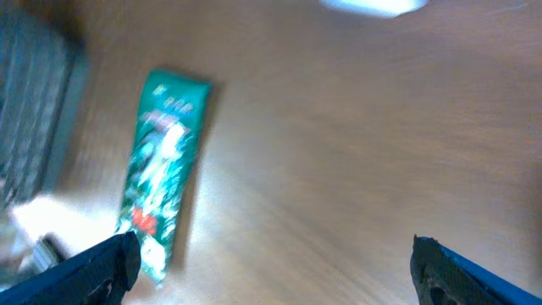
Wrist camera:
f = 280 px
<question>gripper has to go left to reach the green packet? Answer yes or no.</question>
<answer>Yes</answer>
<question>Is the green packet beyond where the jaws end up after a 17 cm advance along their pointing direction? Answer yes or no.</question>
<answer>Yes</answer>
